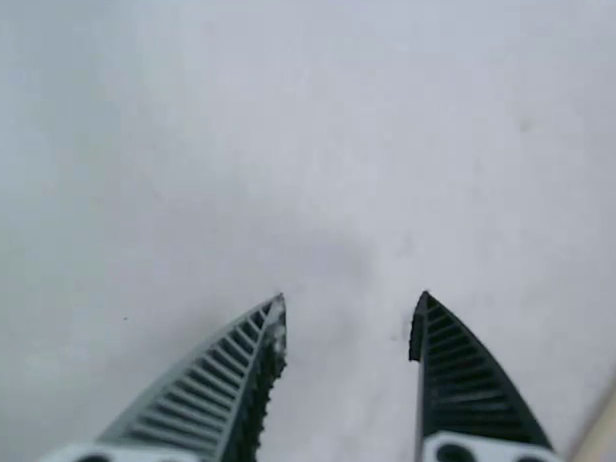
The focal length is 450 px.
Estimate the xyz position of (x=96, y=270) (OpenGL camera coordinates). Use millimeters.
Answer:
(-75, -14, -161)

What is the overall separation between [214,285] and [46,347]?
0.062 meters

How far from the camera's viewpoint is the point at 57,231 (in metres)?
0.162

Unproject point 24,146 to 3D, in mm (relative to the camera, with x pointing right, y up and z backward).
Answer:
(-102, 31, -165)

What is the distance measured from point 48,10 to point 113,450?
6.44 inches

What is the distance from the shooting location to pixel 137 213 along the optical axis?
163mm

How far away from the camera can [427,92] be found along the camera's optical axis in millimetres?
160

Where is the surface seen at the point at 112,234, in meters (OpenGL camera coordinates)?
(-0.070, -0.001, -0.162)

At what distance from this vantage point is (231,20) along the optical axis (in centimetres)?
16.8

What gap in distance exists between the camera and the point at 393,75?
16.1 cm

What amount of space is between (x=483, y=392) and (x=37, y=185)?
0.159m

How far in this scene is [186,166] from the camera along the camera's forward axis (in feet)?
0.537

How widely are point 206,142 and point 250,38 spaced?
42mm

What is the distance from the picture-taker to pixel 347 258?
16.0 cm

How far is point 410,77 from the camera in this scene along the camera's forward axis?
16.0 centimetres

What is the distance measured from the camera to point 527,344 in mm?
156

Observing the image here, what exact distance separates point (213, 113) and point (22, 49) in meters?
0.075

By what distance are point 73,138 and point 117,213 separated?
0.105 ft
